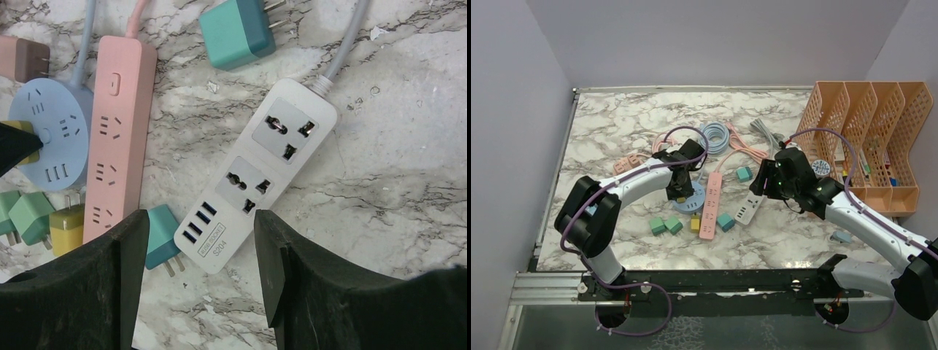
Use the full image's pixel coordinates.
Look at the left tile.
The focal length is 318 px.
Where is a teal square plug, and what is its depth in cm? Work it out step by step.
Position in the image: (237, 29)
Endpoints: (204, 41), (269, 23)
Apparent span = √((269 - 204)² + (41 - 23)²) = 67 px
Physical span ≈ 4.8 cm
Distance = focal length × physical span / apparent span = 318 × 4.8 / 67 = 22.8 cm
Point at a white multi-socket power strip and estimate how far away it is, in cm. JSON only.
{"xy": [255, 171], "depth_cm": 22.6}
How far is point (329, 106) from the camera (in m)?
0.200
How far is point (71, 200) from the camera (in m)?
0.343
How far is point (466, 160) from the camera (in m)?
0.202
